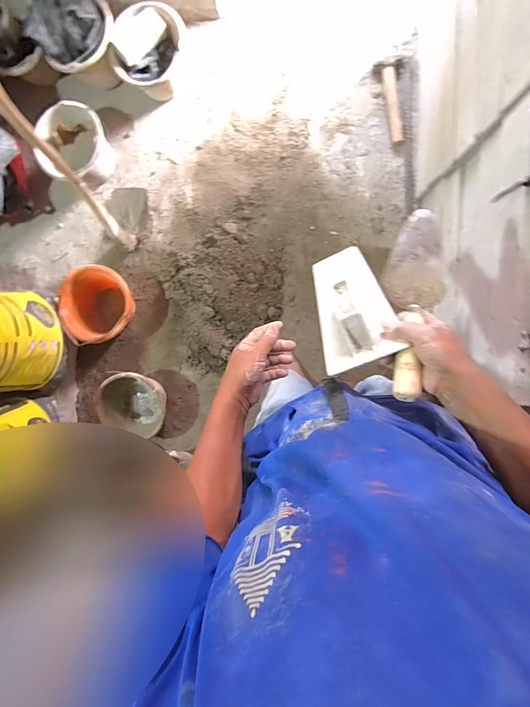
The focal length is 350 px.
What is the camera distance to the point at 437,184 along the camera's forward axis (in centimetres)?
107.8

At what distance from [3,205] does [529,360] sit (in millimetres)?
1701

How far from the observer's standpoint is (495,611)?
17.8 centimetres

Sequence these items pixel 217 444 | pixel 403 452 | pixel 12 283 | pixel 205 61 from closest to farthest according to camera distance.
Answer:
pixel 403 452 < pixel 217 444 < pixel 205 61 < pixel 12 283

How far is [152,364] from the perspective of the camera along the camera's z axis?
1.380m

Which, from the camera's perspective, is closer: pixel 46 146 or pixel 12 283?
pixel 46 146

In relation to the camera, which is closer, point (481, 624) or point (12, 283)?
point (481, 624)

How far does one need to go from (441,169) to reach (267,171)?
582mm

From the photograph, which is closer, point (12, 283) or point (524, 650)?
point (524, 650)

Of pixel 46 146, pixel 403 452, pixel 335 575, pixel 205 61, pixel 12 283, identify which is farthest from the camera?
pixel 12 283

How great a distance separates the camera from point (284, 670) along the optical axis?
0.184 meters

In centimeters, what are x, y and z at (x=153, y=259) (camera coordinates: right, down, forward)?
(-43.3, -36.5, 136.7)

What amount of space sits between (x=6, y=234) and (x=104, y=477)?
1.052 meters

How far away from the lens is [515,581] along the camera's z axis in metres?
0.190

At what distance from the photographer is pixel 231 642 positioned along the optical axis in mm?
207

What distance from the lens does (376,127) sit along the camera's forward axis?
1247 mm

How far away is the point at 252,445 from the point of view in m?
0.556

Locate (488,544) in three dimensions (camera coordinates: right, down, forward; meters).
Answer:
(0.135, 0.115, 0.213)

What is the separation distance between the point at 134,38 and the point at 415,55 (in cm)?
93.5

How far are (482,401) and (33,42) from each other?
1.661m

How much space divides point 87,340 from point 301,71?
1197 mm

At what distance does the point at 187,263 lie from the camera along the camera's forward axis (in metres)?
1.299

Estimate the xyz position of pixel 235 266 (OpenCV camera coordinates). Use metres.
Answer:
(-0.106, -0.317, 1.276)
